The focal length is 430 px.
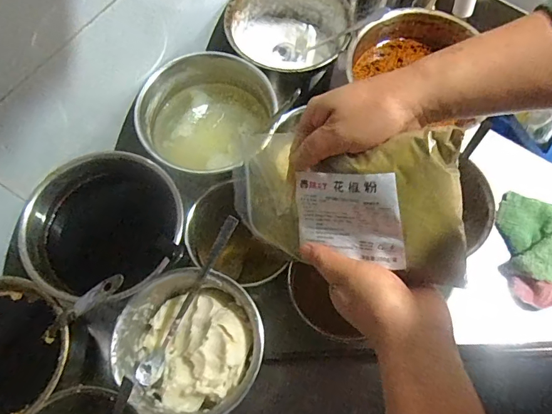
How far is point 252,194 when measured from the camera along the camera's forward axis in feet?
1.330

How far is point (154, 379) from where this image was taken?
0.438 meters

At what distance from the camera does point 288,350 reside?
499 mm

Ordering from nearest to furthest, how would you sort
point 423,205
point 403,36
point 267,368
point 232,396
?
point 423,205
point 232,396
point 267,368
point 403,36

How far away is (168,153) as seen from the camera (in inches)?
20.46

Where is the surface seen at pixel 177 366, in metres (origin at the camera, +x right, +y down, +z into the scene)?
(-0.098, 0.159, 0.433)

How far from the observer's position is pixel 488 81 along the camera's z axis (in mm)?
314

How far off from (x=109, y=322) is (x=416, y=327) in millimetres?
366

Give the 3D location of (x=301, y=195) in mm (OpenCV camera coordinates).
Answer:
(23, -11, 388)

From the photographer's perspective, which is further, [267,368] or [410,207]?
[267,368]

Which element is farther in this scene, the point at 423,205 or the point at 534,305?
the point at 534,305

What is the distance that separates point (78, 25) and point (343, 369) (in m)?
0.442

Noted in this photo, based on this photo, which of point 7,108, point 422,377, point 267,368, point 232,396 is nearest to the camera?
point 422,377

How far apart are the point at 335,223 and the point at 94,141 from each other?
283 millimetres

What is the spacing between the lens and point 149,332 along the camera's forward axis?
0.467 metres

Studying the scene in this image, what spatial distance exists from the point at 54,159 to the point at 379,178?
12.87 inches

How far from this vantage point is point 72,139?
449 mm

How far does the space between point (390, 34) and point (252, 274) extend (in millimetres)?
351

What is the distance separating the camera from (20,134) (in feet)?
1.280

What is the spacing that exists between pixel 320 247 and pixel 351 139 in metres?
0.096

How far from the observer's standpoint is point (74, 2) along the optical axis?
1.200ft

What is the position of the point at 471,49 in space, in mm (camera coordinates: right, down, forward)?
(145, -117, 314)
